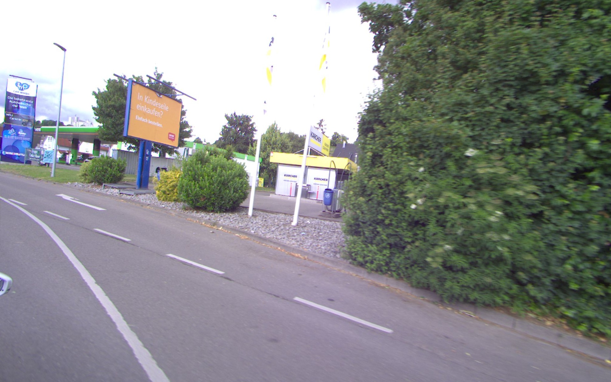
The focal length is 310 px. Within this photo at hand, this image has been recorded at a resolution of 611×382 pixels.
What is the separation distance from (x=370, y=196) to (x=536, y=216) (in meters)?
2.78

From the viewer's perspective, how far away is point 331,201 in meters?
14.1

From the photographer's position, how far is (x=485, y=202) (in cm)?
439

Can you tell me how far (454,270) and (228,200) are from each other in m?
8.47

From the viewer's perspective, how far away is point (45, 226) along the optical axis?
7490 mm

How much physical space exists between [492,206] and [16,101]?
1493 inches

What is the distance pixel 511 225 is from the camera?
421cm

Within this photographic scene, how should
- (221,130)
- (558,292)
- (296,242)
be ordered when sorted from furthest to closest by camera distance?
(221,130) → (296,242) → (558,292)

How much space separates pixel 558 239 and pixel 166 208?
12125 millimetres

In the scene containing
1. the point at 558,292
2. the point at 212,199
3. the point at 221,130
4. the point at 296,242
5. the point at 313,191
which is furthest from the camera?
the point at 221,130

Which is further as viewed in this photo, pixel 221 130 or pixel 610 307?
pixel 221 130

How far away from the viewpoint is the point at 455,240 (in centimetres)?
462

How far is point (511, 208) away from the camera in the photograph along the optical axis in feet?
14.8

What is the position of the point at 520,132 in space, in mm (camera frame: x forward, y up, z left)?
(4296, 885, -2927)

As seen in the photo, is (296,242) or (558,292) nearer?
(558,292)

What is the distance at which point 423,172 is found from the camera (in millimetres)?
5163

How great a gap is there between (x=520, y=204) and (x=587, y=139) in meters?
1.10

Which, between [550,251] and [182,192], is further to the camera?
[182,192]

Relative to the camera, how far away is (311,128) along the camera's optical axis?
409 inches

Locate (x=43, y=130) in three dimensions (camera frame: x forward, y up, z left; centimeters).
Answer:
(4979, 1056, 4177)

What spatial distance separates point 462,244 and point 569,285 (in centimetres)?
160

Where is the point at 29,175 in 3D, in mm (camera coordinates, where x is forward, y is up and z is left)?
(20973, 1545, 18554)

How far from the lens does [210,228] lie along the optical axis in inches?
388
